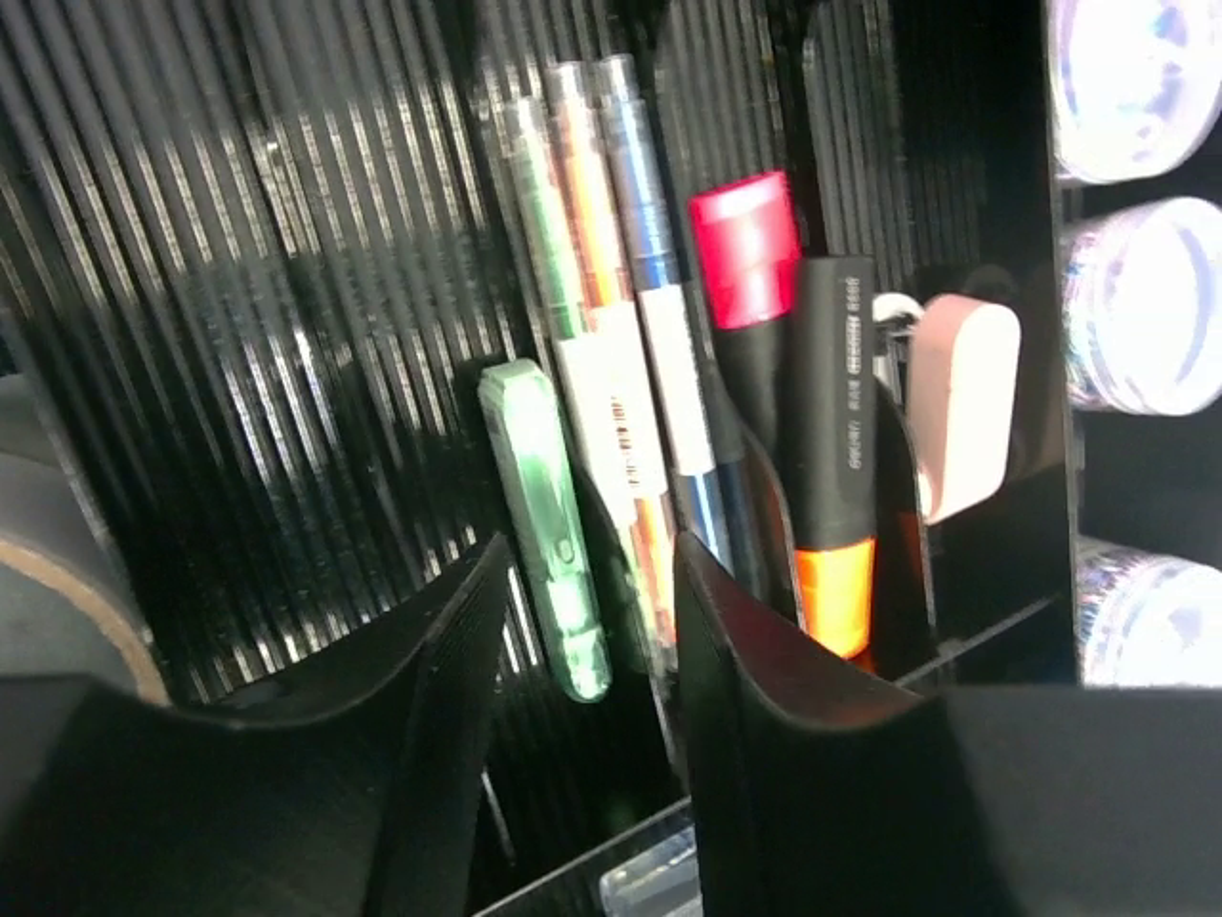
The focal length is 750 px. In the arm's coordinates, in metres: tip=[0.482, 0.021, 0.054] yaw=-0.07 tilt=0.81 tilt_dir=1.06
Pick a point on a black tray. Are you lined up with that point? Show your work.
Black tray: at (287, 383)
Spot straight below the gripper: (550, 564)
Error right in the picture ≈ -0.052 m
Error up in the picture ≈ 0.040 m
Picture right, in the arm's axes = (cos(yaw), sin(yaw)) = (cos(-0.07), sin(-0.07)) = (0.998, -0.070)
Picture up, in the arm's axes = (-sin(yaw), cos(yaw)) = (0.070, 0.998)
Move = error right × picture right + error up × picture up = -0.052 × (0.998, -0.070) + 0.040 × (0.070, 0.998) = (-0.049, 0.044) m
New position = tip + move = (0.482, 0.021) + (-0.049, 0.044) = (0.433, 0.065) m
Distance to move = √((-0.049)² + 0.044²) = 0.066 m
Lined up (within 0.02 m)? 0.066 ≥ 0.02, so no
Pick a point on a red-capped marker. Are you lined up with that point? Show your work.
Red-capped marker: at (745, 249)
Spot straight below the gripper: (550, 564)
Error right in the picture ≈ 0.052 m
Error up in the picture ≈ 0.073 m
Picture right, in the arm's axes = (cos(yaw), sin(yaw)) = (cos(-0.07), sin(-0.07)) = (0.998, -0.070)
Picture up, in the arm's axes = (-sin(yaw), cos(yaw)) = (0.070, 0.998)
Move = error right × picture right + error up × picture up = 0.052 × (0.998, -0.070) + 0.073 × (0.070, 0.998) = (0.057, 0.069) m
New position = tip + move = (0.482, 0.021) + (0.057, 0.069) = (0.539, 0.090) m
Distance to move = √(0.057² + 0.069²) = 0.089 m
Lined up (within 0.02 m)? 0.089 ≥ 0.02, so no
